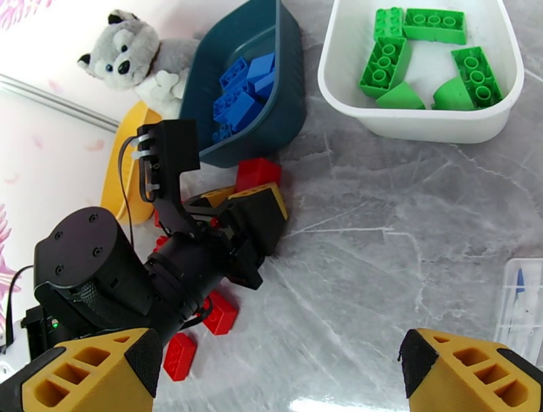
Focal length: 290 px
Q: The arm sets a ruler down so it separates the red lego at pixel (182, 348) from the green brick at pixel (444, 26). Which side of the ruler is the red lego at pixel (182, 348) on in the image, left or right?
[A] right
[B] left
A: B
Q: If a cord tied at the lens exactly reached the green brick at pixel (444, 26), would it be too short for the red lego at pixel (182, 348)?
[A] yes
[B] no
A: A
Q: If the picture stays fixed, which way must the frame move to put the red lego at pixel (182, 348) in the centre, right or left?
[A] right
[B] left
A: B
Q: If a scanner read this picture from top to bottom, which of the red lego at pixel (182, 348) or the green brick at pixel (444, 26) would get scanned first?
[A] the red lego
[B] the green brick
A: B
